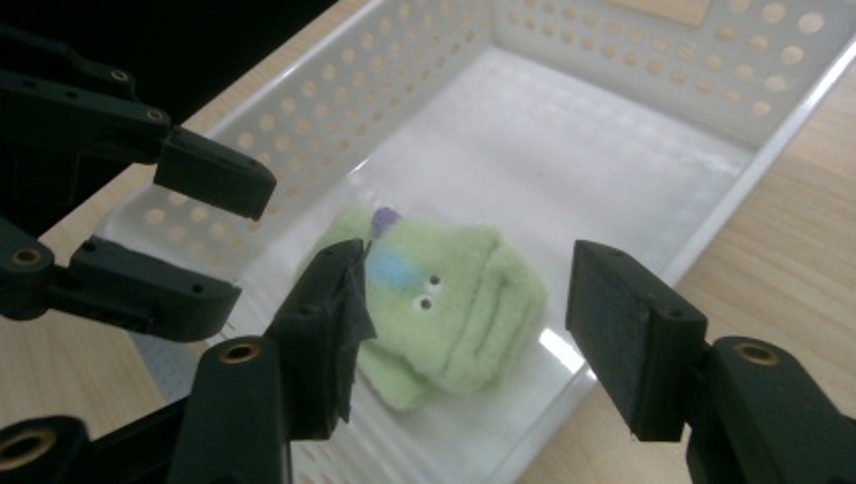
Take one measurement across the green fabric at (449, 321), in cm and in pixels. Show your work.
Physical span ≈ 7.9 cm
Endpoints: (417, 222), (472, 390)
Span in pixels = sqrt((472 - 417)^2 + (390 - 222)^2) = 177 px
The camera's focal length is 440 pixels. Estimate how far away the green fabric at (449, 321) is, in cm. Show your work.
Distance from the camera = focal length * physical span / span in pixels = 440 * 7.9 / 177 = 19.6 cm
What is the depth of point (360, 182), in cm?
29.0
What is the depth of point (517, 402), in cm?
20.3
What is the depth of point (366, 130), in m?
0.287
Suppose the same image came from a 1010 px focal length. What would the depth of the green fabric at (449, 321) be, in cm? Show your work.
Distance from the camera = focal length * physical span / span in pixels = 1010 * 7.9 / 177 = 45.1 cm
